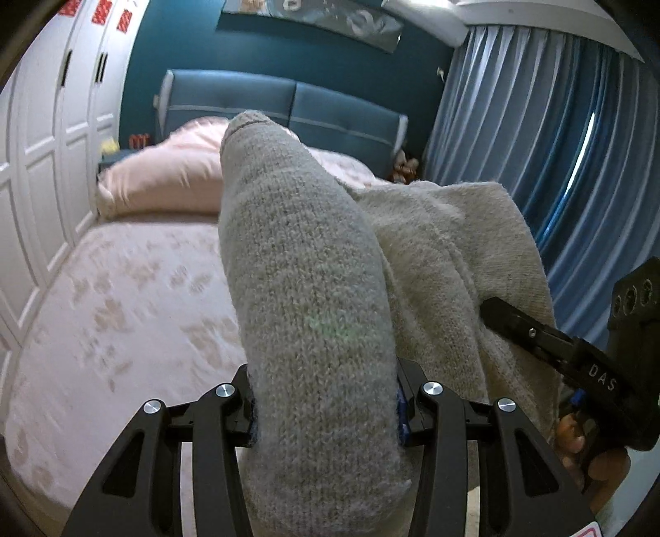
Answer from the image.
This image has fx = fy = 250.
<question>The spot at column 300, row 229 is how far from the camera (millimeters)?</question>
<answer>104</answer>
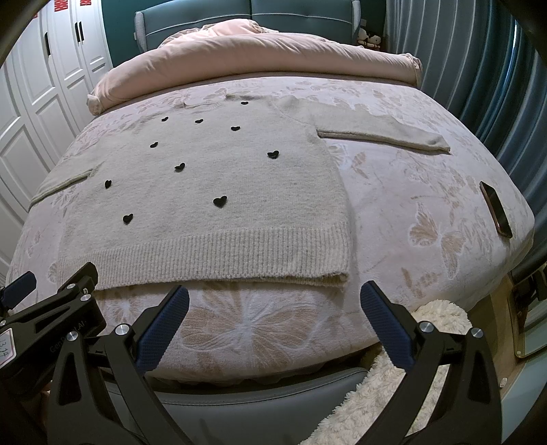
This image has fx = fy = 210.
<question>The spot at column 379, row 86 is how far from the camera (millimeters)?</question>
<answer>718</answer>
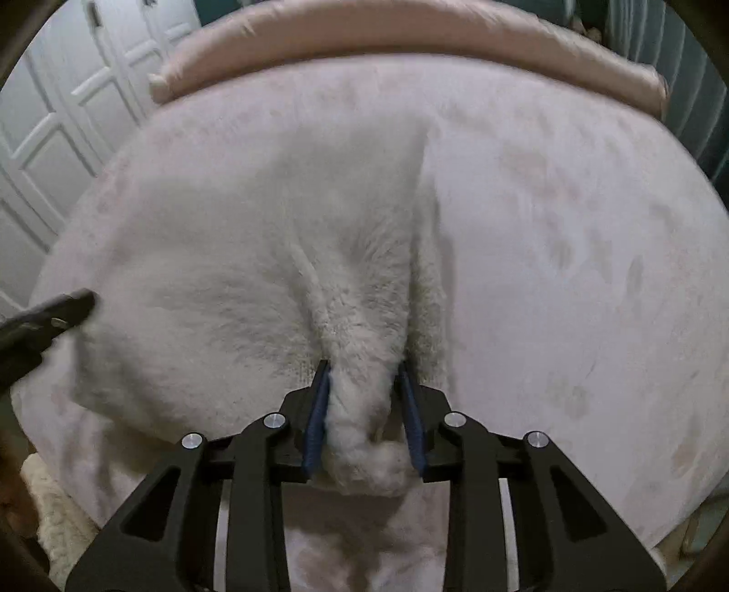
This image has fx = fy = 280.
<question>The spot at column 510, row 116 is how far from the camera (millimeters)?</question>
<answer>296</answer>
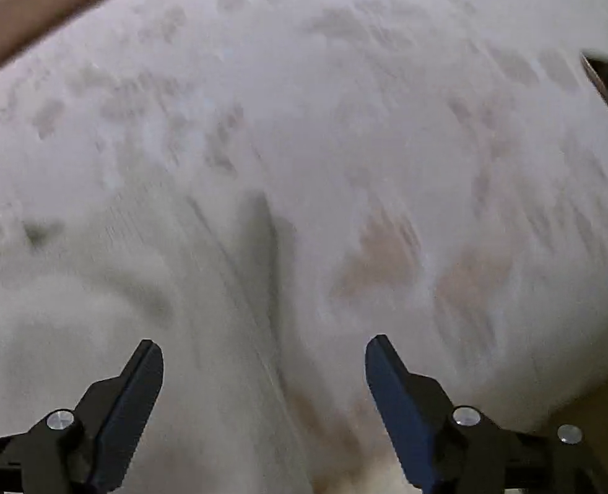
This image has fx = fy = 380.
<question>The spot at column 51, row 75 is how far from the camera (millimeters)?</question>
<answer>467</answer>
